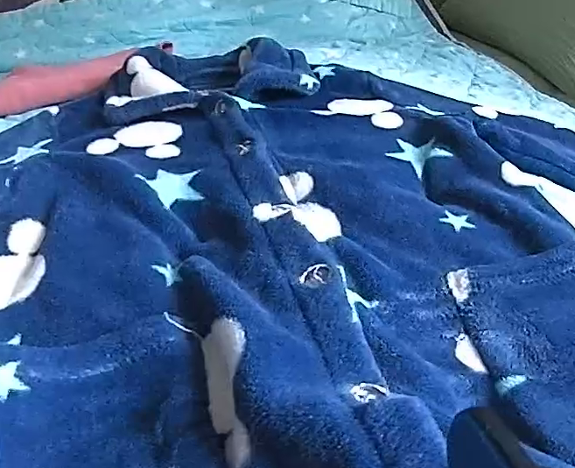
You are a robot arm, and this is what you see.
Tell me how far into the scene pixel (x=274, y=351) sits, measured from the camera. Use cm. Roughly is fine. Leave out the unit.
22
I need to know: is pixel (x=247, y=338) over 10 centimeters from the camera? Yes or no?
yes
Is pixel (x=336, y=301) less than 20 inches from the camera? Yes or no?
yes
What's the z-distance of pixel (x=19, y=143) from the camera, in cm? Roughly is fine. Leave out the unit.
44
